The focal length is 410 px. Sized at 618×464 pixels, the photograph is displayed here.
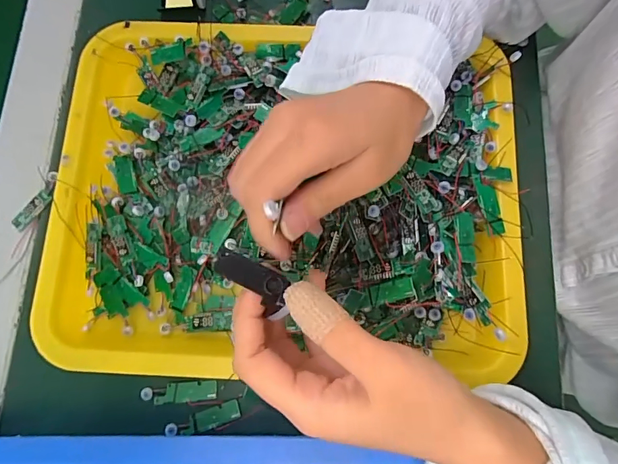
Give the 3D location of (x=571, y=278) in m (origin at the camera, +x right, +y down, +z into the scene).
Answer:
(0.194, 0.034, 0.300)

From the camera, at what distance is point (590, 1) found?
0.252 m

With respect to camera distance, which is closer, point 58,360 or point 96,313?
point 58,360

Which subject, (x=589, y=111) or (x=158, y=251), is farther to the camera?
(x=158, y=251)

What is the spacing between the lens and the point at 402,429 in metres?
0.176

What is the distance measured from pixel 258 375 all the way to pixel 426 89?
16.7cm

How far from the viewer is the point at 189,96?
1.012 ft

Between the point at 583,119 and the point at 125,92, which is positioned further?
the point at 125,92

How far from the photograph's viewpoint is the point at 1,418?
11.69 inches

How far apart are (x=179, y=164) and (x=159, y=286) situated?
91mm

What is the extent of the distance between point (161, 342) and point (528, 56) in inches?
14.26

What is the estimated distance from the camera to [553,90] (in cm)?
31.7

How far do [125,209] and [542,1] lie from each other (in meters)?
0.331

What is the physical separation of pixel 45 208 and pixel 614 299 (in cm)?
41.3

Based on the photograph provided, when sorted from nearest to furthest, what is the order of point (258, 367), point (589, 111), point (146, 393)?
1. point (258, 367)
2. point (589, 111)
3. point (146, 393)

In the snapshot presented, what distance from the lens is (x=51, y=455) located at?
0.837 ft

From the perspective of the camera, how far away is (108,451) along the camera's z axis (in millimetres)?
255

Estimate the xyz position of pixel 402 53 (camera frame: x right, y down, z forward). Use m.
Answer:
(0.052, -0.100, 0.223)

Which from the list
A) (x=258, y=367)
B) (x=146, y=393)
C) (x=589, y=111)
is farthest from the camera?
(x=146, y=393)

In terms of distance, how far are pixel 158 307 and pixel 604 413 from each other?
0.370m

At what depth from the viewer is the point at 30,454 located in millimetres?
256

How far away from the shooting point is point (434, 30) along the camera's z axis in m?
0.231

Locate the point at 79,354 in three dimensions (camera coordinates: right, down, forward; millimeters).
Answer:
(-151, 80, 275)
